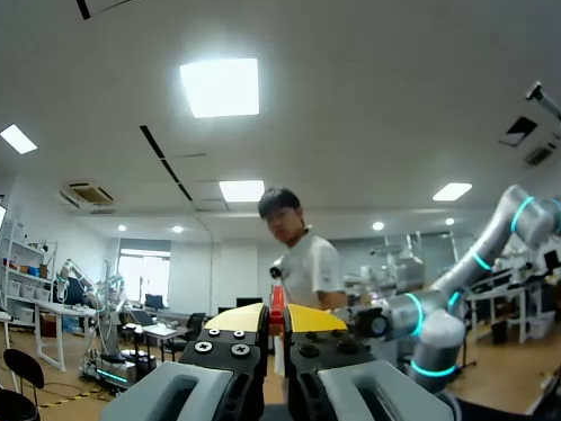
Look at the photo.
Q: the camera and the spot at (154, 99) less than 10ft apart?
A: yes
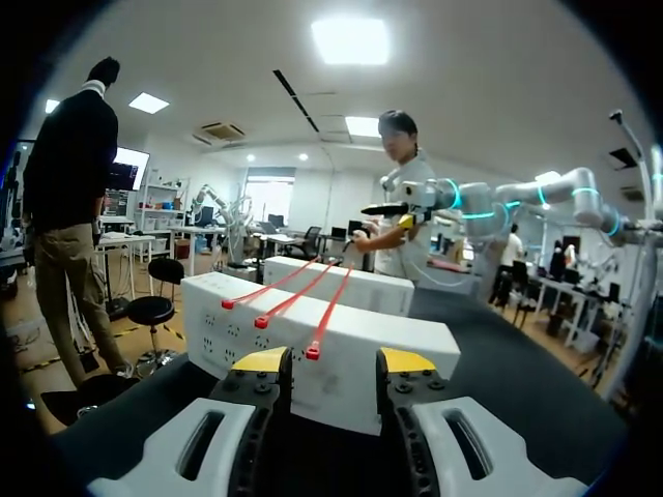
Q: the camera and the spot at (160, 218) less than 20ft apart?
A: yes
